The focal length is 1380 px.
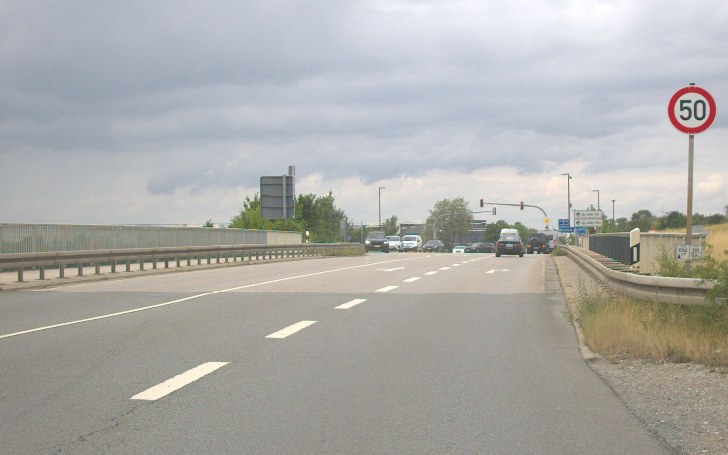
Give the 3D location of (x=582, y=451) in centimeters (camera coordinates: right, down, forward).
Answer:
(141, 143, 890)

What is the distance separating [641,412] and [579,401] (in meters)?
0.58

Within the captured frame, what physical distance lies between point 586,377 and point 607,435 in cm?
357

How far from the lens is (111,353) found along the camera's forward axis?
15.0 metres

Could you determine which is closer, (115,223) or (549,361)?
(549,361)

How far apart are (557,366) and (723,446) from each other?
461 centimetres

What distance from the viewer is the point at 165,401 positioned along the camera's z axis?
11.2m

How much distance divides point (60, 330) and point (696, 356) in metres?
8.18

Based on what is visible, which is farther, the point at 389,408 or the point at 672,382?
the point at 672,382

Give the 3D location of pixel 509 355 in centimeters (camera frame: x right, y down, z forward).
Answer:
(157, 138, 1501)

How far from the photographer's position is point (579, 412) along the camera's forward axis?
35.1ft

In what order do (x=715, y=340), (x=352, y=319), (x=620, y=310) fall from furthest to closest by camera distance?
1. (x=352, y=319)
2. (x=620, y=310)
3. (x=715, y=340)

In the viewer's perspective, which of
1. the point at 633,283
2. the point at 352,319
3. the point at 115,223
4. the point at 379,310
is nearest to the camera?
the point at 633,283

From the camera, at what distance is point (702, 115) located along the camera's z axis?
1658cm

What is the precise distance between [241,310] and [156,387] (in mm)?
10061

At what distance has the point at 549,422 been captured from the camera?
10.1 meters

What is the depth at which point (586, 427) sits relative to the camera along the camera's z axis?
997cm

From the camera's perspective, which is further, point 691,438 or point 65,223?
point 65,223

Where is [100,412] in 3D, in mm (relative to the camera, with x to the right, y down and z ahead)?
(-1995, 1393, 10476)

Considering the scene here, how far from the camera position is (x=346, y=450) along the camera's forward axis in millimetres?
8831

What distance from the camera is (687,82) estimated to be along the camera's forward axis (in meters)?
16.9

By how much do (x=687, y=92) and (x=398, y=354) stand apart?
4889 millimetres

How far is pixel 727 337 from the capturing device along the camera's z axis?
14.0 metres
